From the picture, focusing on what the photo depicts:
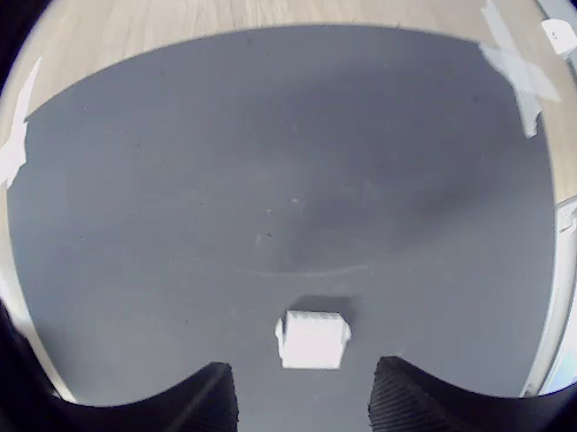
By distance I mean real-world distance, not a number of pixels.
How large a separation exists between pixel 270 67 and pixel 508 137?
5.49 inches

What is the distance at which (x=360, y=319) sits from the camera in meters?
0.141

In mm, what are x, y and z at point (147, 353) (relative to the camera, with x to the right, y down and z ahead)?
(-72, 69, 131)

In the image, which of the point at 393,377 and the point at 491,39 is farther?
the point at 491,39

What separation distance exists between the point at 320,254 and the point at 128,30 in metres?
0.157

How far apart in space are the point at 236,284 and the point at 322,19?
0.429 ft

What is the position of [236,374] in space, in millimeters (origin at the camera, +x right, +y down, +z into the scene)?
(-26, 76, 136)

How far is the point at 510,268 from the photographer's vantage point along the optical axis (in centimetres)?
15.2

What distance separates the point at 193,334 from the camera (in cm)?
13.3

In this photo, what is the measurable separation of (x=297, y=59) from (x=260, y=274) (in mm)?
95

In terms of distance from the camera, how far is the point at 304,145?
13.7 cm

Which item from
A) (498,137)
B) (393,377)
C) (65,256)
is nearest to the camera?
(393,377)

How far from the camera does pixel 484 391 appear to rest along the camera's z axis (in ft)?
0.509

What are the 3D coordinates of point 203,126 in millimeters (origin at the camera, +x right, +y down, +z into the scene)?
(-36, -37, 132)

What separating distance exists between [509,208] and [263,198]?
135mm

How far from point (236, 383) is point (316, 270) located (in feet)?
0.231

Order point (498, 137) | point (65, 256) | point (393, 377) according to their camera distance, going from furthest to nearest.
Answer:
point (498, 137) > point (65, 256) > point (393, 377)

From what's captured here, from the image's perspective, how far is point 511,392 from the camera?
0.162 meters

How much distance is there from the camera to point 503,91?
150mm

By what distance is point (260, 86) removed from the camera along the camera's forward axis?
13.4 centimetres

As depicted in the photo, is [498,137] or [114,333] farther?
[498,137]

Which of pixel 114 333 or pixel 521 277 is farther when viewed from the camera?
pixel 521 277

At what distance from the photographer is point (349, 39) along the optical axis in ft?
0.454
